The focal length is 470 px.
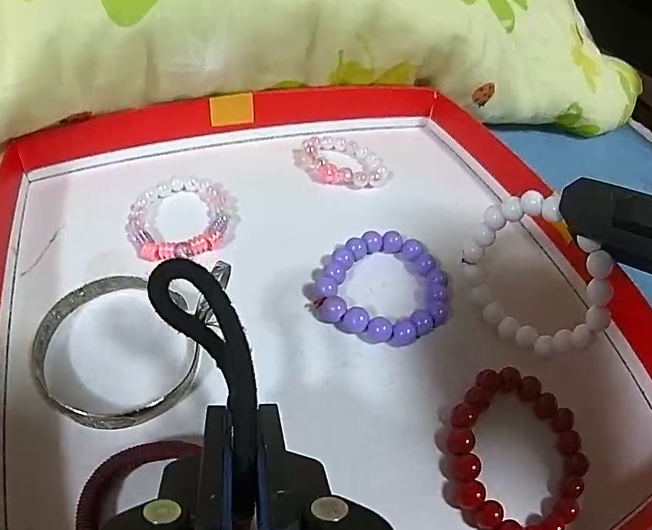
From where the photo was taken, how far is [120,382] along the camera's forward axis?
146 millimetres

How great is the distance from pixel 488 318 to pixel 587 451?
70 millimetres

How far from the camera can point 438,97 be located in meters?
0.292

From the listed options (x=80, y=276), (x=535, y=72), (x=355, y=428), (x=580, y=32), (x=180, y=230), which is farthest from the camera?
(x=580, y=32)

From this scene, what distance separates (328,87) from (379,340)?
0.163 metres

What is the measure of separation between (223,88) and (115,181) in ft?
0.254

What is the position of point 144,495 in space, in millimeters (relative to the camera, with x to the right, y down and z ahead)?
(-51, 68, 120)

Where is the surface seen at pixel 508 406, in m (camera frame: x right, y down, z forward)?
(0.069, 0.050, 0.161)

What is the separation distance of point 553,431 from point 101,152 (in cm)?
25.4

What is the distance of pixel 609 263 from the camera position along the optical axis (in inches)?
5.72

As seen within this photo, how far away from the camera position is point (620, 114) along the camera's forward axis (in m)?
0.395

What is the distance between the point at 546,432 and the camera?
0.509ft

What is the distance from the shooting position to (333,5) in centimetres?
22.0

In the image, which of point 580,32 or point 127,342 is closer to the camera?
point 127,342

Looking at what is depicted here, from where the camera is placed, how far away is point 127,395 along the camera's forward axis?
0.142 metres

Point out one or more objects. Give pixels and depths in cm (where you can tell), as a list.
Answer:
- black hair tie [206, 324]
- green-leaf pillow [157, 24]: 18.8 cm
- dark red bead bracelet [514, 458]
- purple bead bracelet [379, 289]
- maroon hair tie [126, 480]
- white bead bracelet [537, 274]

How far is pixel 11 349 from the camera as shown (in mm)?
144

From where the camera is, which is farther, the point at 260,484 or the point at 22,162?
the point at 22,162
